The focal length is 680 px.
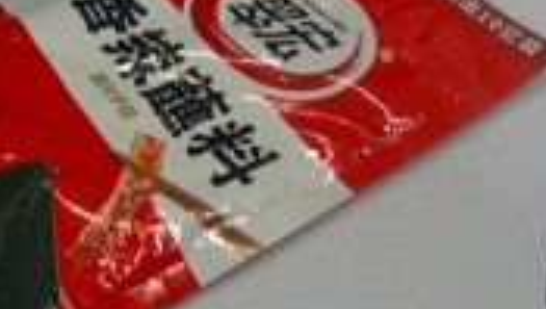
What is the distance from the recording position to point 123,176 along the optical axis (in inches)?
8.45

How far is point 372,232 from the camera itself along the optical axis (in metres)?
0.222

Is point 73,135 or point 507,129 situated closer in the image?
point 73,135

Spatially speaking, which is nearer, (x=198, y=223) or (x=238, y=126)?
(x=198, y=223)

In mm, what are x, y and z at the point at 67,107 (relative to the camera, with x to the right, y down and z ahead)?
(-71, -16, 231)

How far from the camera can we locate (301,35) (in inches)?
10.26

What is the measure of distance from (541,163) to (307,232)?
0.285ft

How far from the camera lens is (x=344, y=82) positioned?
0.249 meters

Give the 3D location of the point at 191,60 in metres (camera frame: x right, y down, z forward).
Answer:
(-0.031, -0.035, 0.253)

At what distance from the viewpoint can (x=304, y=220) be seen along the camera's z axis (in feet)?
0.715

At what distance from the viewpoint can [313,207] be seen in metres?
0.220

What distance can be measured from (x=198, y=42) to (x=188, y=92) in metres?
0.024

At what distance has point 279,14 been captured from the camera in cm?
27.1

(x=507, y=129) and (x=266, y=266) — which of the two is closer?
(x=266, y=266)

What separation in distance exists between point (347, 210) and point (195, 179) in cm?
5.2

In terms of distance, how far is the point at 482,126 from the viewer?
0.814ft

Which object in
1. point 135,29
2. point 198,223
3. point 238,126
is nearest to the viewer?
point 198,223

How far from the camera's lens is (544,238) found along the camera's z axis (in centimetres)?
22.3

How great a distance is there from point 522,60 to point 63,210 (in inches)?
6.85

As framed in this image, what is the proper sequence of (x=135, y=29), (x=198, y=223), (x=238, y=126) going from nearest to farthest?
(x=198, y=223) → (x=238, y=126) → (x=135, y=29)

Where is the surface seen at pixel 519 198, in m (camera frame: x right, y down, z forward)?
(0.083, 0.015, 0.231)

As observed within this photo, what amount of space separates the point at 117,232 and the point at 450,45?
14.5 centimetres

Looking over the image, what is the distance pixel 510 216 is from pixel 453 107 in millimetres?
44
